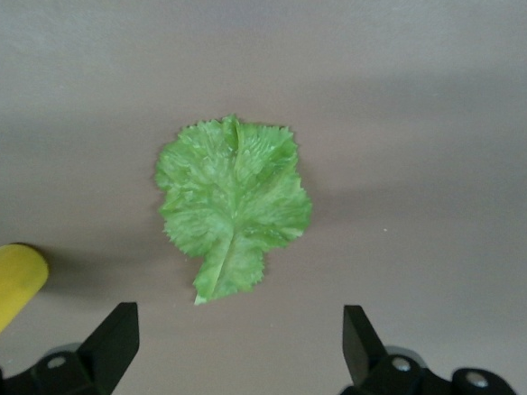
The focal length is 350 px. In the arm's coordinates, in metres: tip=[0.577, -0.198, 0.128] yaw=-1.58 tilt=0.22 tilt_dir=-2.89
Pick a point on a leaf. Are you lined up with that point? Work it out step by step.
Leaf: pixel (237, 204)
Spot straight below the gripper: (242, 213)
Gap right in the image ~ -0.003 m
Gap up in the image ~ 0.007 m
Image right, in the arm's axes = (cos(yaw), sin(yaw)) = (cos(-1.58), sin(-1.58)) = (-0.009, -1.000)
Image up, in the arm's axes = (-sin(yaw), cos(yaw)) = (1.000, -0.009)
Move = gap right * image right + gap up * image up = -0.003 * (-0.009, -1.000) + 0.007 * (1.000, -0.009) = (0.007, 0.003) m
New position = tip + move = (0.577, -0.198) + (0.007, 0.003) = (0.584, -0.195) m
Distance to move = sqrt(0.007**2 + 0.003**2) = 0.008 m
Lined up (within 0.02 m)? 0.008 < 0.02, so yes
